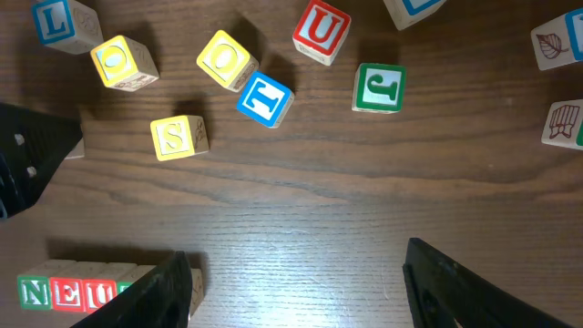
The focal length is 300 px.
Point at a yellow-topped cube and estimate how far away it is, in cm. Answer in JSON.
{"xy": [178, 131], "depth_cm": 21.5}
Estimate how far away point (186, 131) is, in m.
0.21
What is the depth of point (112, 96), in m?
0.25
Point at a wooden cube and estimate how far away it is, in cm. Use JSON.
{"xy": [122, 57], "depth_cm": 21.4}
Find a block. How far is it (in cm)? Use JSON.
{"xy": [66, 19], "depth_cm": 21.6}
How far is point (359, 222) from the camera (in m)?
0.24
